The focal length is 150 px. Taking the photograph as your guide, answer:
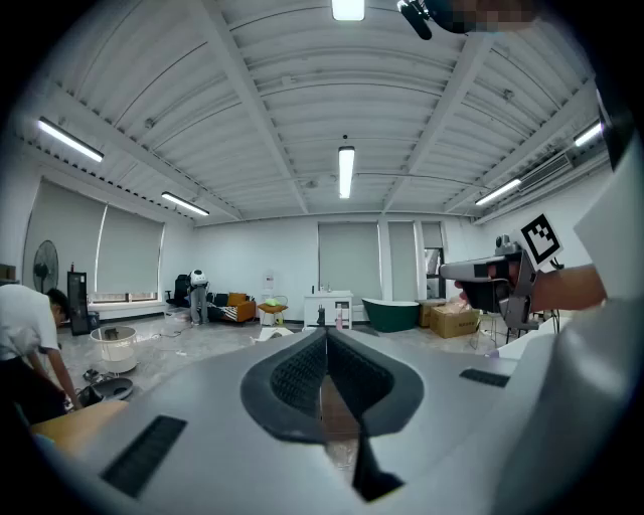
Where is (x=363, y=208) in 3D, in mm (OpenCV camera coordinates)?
(970, -1127, 3450)

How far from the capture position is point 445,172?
2075 mm

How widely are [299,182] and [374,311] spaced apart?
2.863 meters

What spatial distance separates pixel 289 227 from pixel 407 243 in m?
3.017

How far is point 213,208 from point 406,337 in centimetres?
511.5

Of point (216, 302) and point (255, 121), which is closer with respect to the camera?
point (255, 121)

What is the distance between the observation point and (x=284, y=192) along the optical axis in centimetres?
290.0

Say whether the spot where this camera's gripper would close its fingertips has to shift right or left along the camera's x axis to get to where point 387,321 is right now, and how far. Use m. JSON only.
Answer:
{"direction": "right", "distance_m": 1.262}

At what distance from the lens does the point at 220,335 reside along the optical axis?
2.337m

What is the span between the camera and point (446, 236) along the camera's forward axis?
11.035 ft

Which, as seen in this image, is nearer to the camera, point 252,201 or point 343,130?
point 343,130

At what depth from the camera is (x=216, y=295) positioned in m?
3.576

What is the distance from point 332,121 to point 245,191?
216.1 centimetres

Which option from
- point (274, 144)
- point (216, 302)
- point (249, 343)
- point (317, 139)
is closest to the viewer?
point (274, 144)

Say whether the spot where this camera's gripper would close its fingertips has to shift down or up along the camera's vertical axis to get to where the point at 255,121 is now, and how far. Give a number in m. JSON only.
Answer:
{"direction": "up", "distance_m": 1.380}

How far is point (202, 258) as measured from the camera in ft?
12.645

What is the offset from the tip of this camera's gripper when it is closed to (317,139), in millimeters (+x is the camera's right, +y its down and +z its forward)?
(-77, -1534, 1530)

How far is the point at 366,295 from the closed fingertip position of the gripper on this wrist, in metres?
3.651

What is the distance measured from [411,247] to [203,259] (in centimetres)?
580.8

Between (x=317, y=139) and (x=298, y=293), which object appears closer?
(x=317, y=139)

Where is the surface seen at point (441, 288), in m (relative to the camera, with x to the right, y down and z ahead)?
(3.203, 0.876, 3.451)

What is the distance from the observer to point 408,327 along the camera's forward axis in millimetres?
2672

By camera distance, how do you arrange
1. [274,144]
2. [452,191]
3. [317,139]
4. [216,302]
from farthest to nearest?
1. [216,302]
2. [452,191]
3. [317,139]
4. [274,144]

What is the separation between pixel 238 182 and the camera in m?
2.403

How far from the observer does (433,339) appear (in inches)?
80.33

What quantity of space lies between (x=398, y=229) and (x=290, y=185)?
283.0 centimetres

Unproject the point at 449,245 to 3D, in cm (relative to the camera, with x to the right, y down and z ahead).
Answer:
(333.1, -26.5, 331.5)
